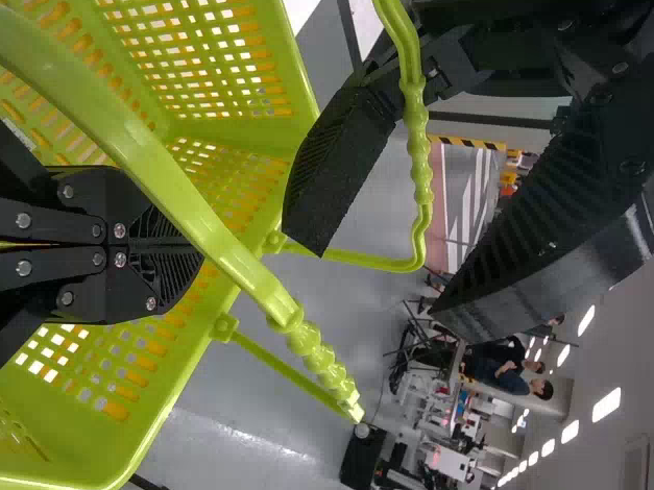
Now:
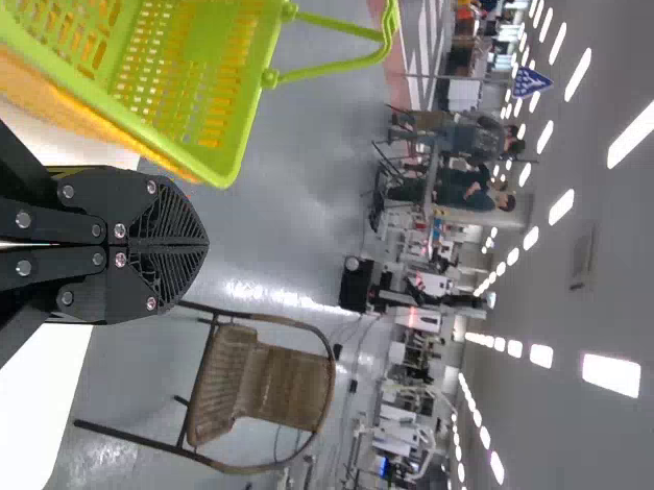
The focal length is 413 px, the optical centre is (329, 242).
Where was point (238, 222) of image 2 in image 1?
[239, 374]
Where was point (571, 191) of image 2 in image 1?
[617, 390]
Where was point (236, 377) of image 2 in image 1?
out of view
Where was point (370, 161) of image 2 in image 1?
[398, 318]
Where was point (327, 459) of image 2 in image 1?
out of view
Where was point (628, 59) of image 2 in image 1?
out of view
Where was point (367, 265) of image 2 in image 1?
[379, 435]
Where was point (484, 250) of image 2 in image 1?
[515, 430]
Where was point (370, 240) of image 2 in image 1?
[387, 402]
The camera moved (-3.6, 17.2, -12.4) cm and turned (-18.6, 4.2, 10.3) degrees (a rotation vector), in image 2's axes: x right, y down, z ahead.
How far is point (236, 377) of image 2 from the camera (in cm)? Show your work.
In image 1: out of view, so can't triangulate
Estimated depth ≈ 163.2 cm
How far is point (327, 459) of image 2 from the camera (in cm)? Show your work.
In image 1: out of view, so can't triangulate
Estimated depth ≈ 522.9 cm
